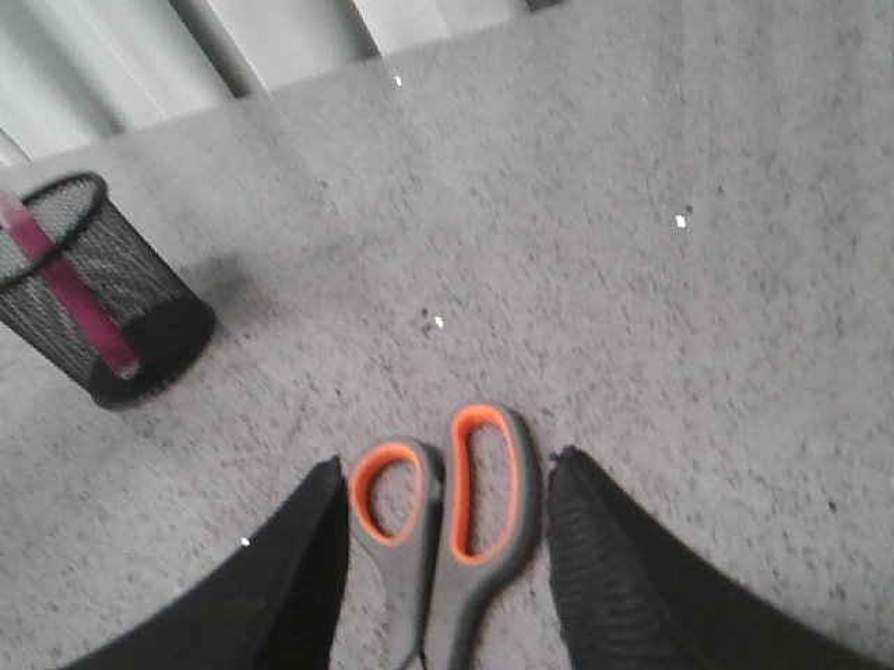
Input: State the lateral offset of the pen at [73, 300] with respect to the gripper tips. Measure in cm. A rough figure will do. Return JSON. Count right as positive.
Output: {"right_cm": -19}
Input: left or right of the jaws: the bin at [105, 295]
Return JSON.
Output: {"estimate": "left"}
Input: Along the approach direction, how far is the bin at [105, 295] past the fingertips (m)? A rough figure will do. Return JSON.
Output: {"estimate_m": 0.24}
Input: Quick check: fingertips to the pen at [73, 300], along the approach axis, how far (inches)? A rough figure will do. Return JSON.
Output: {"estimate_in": 9}
